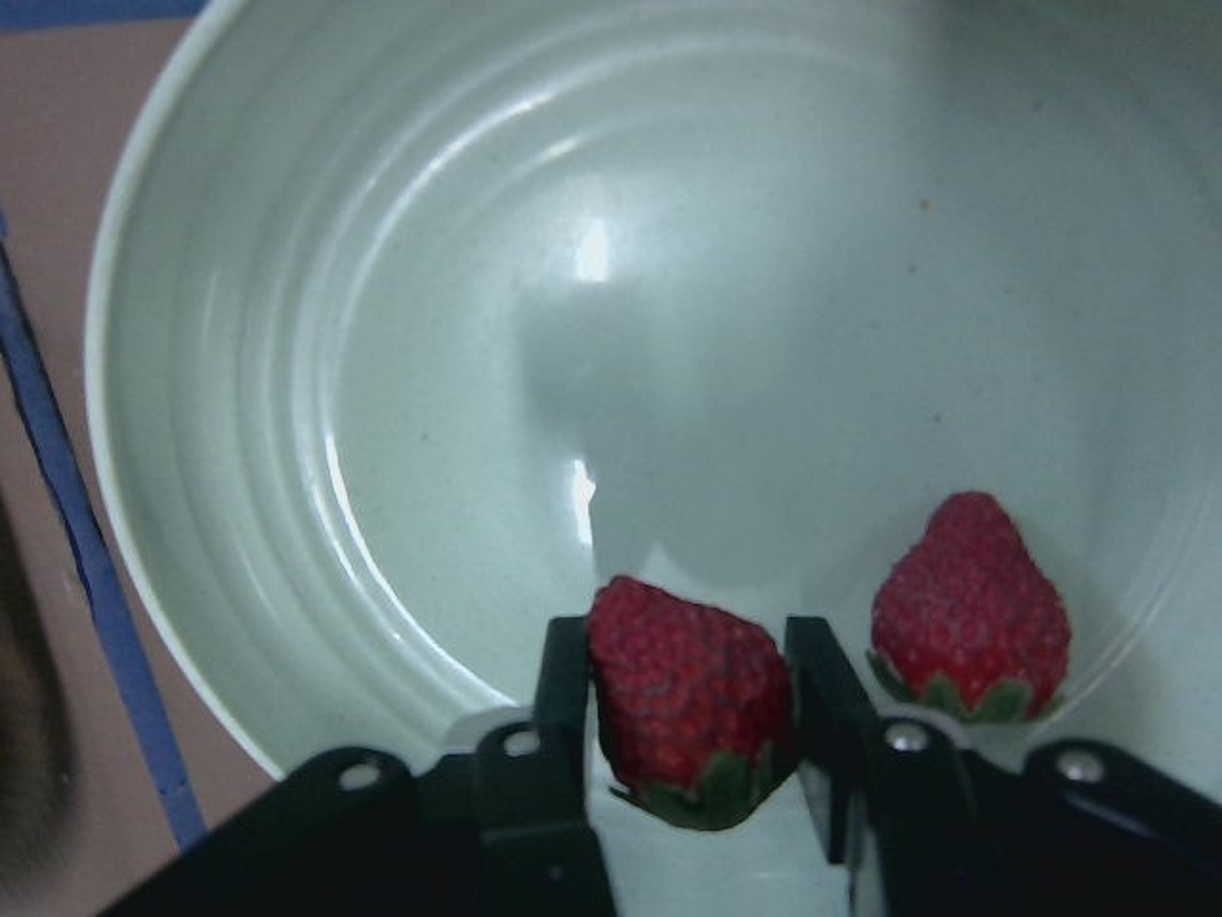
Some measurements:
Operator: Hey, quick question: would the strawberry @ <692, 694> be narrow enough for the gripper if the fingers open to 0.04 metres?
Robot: Yes
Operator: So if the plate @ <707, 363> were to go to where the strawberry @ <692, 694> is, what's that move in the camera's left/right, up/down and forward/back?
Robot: Left: 0.004 metres, down: 0.050 metres and back: 0.016 metres
